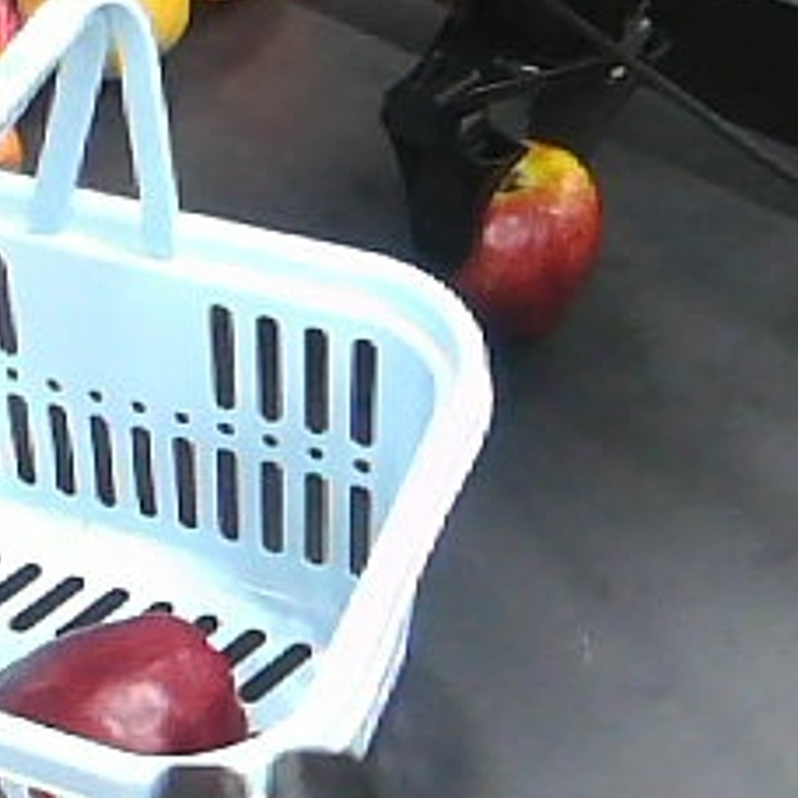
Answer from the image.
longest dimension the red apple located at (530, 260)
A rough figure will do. approx. 3 inches
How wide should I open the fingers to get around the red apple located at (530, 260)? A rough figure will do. approx. 2 inches
